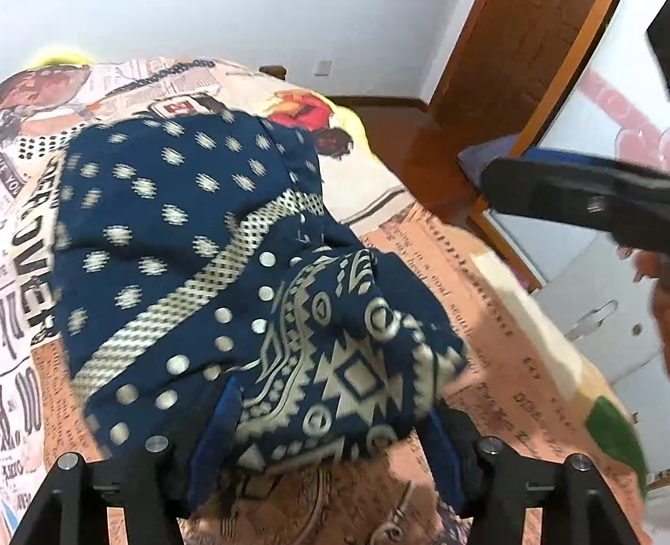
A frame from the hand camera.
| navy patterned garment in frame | Y |
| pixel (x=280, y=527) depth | 145 mm |
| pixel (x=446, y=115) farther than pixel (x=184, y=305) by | 1762 mm |
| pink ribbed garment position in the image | not found |
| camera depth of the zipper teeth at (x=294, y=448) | not in this picture |
